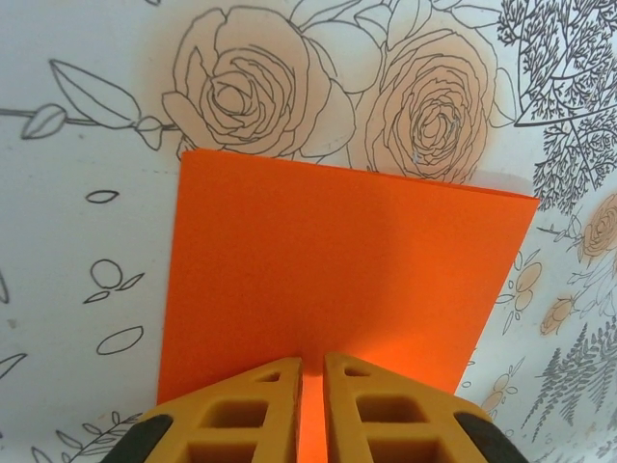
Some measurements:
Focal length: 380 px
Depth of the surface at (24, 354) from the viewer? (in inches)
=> 2.4
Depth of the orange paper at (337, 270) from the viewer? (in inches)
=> 3.3
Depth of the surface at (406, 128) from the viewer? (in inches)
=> 3.2
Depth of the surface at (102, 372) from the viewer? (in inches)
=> 2.7
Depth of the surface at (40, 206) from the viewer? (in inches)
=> 2.2
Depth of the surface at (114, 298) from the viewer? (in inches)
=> 2.6
